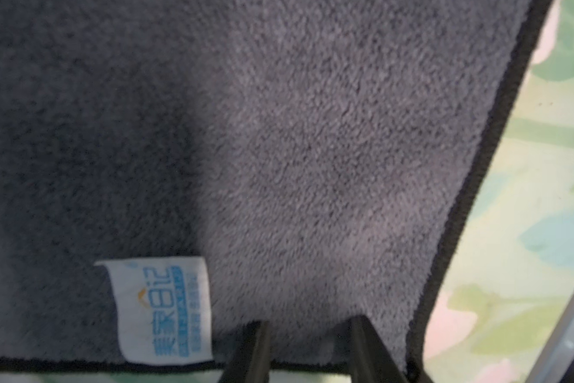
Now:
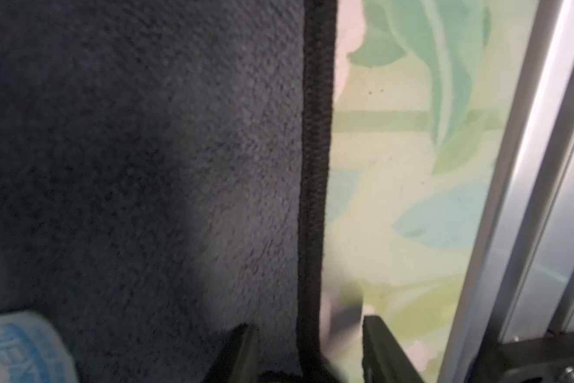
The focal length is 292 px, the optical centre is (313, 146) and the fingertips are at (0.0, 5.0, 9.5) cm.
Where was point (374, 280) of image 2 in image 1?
[486, 288]
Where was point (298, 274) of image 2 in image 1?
[431, 267]
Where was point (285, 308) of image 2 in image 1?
[409, 298]
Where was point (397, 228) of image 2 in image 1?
[523, 239]
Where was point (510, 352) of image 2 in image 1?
out of view
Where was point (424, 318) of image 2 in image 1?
[520, 336]
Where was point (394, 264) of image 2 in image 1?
[509, 274]
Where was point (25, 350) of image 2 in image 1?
[175, 296]
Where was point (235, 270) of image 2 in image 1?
[380, 252]
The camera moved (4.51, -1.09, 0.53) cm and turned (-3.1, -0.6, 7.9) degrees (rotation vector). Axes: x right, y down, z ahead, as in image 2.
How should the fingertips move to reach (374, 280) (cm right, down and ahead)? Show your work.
In image 1: (486, 288)
Lens distortion: small
Without the rotation = (486, 288) rotated by (3.1, 0.6, -7.9) degrees = (503, 245)
Shift in x = 503 - 374 = 129 px
Pixels from centre = 503 - 313 = 190 px
Depth = (focal length · move right - pixels from centre · move ahead) / shift = (292 · 4.51 - 190 · 0.53) / 129 = (1316.92 - 100.7) / 129 = 1216.22 / 129 = 9.4 cm
Right of the camera ≈ 2.0 cm
Down from the camera ≈ 4.1 cm
Offset = (right, down, depth) - fingertips = (2.0, 4.1, 9.4) - (0.0, 5.0, 9.5) = (2.0, -0.9, -0.1) cm
Between the fingers? yes
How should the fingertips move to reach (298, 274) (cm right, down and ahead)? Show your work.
In image 1: (431, 267)
Lens distortion: small
Without the rotation = (431, 267) rotated by (3.1, 0.6, -7.9) degrees = (447, 232)
Shift in x = 447 - 298 = 149 px
Pixels from centre = 447 - 313 = 134 px
Depth = (focal length · move right - pixels from centre · move ahead) / shift = (292 · 4.51 - 134 · 0.53) / 149 = (1316.92 - 71.02) / 149 = 1245.9 / 149 = 8.4 cm
Right of the camera ≈ -0.4 cm
Down from the camera ≈ 3.4 cm
Offset = (right, down, depth) - fingertips = (-0.4, 3.4, 8.4) - (0.0, 5.0, 9.5) = (-0.4, -1.6, -1.1) cm
Between the fingers? no
